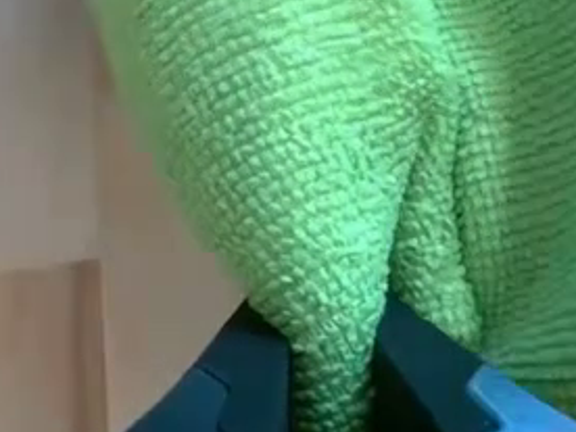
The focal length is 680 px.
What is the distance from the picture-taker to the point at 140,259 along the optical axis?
0.112 m

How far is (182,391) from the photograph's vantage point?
0.069 meters

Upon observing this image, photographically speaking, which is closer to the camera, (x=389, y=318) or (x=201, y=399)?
(x=201, y=399)

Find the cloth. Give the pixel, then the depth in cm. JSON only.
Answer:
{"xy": [337, 309], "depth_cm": 8.9}

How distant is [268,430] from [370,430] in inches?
1.01

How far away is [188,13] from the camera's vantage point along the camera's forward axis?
0.326 ft

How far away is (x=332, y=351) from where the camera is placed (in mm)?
87

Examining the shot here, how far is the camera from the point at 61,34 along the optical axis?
12.3 cm

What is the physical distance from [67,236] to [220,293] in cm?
3.4

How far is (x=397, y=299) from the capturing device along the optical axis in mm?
95

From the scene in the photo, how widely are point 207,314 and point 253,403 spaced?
0.041 metres

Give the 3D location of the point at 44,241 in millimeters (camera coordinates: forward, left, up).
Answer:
(123, 45, -5)

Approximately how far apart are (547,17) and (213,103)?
0.049 m

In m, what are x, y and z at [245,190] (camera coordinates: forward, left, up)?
(0.095, 0.006, 0.004)

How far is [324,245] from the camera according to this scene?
0.301ft

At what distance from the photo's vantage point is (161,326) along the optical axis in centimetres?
11.0

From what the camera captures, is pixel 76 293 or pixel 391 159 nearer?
pixel 391 159

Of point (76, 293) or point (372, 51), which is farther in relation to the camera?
point (76, 293)
